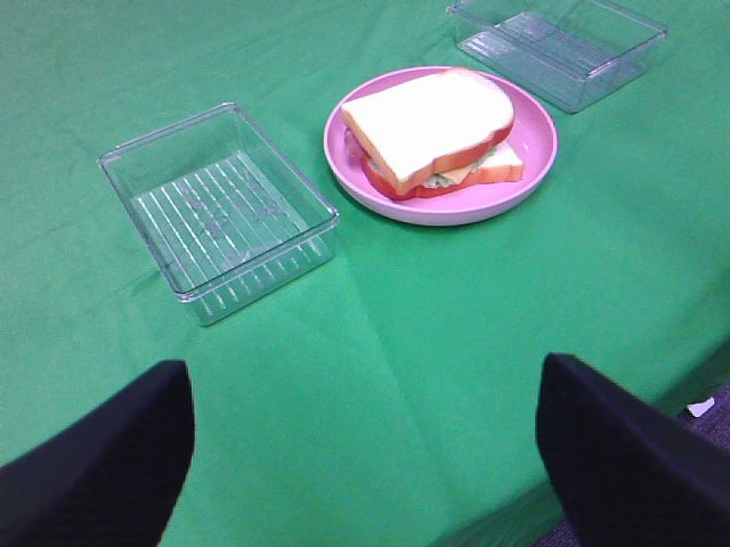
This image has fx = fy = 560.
The distance between the lens and point (x=691, y=509) is 3 in.
The photo places point (x=590, y=21) at a depth of 26 in.
In this image, the depth of point (x=291, y=426) is roughly 15 in.
